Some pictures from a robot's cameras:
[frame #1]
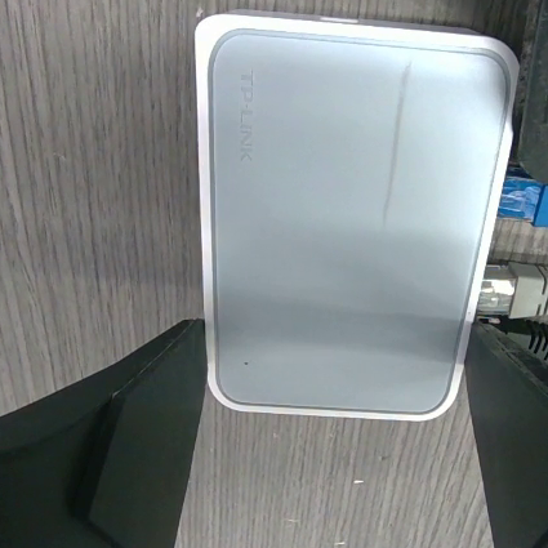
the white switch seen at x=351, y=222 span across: 68 millimeters
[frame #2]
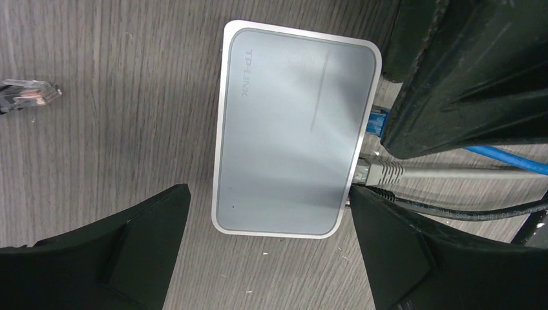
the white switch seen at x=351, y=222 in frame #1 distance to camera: 131 millimeters
